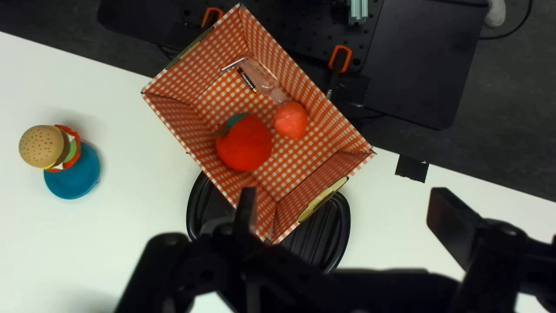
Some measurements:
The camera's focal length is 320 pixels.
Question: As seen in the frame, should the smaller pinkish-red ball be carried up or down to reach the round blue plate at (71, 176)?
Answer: down

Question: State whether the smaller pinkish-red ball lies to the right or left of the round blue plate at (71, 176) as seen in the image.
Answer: right

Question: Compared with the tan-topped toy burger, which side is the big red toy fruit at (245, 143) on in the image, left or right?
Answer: right

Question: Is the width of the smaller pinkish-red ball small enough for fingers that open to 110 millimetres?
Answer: yes

